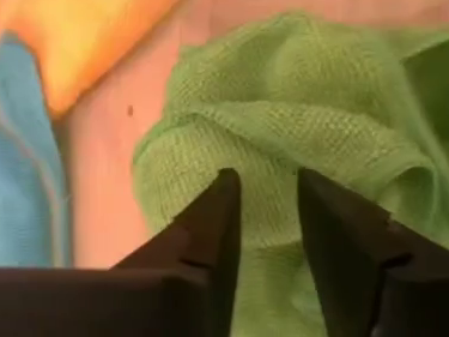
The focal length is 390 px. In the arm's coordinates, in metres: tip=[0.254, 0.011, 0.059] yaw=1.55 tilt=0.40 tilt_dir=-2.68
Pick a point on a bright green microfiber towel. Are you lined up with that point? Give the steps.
Bright green microfiber towel: pixel (448, 118)
Going straight down, the gripper lands at: (267, 193)
Offset right in the image ≈ 0.059 m
Offset up in the image ≈ 0.022 m
Image right, in the arm's axes = (cos(yaw), sin(yaw)) = (cos(1.55), sin(1.55)) = (0.021, 1.000)
Image up, in the arm's axes = (-sin(yaw), cos(yaw)) = (-1.000, 0.021)
Move = offset right × image right + offset up × image up = 0.059 × (0.021, 1.000) + 0.022 × (-1.000, 0.021) = (-0.021, 0.059) m
New position = tip + move = (0.254, 0.011) + (-0.021, 0.059) = (0.233, 0.070) m
Length of the move = √((-0.021)² + 0.059²) = 0.063 m
Lined up (within 0.02 m)? 0.063 ≥ 0.02, so no
